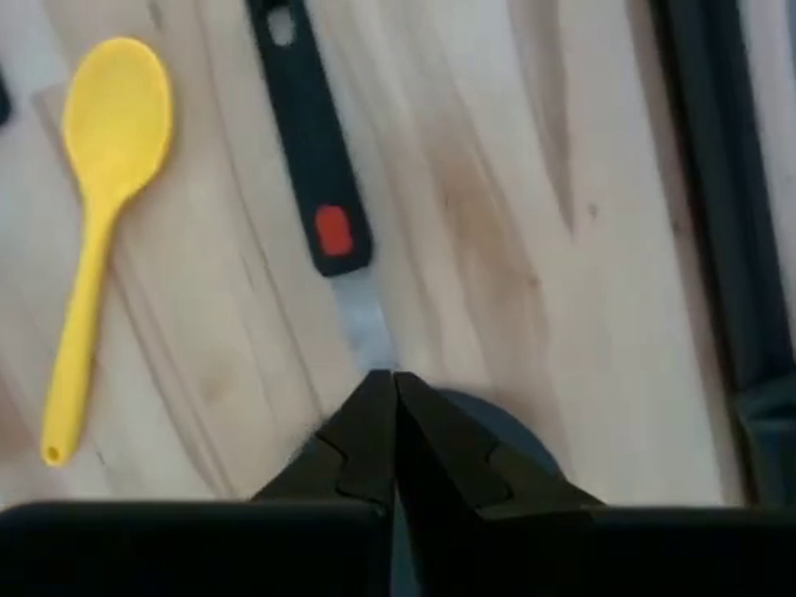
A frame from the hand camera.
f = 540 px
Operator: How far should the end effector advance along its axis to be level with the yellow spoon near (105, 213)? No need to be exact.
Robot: Around 0.13 meters to go.
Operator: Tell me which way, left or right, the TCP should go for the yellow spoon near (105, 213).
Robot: The answer is left.
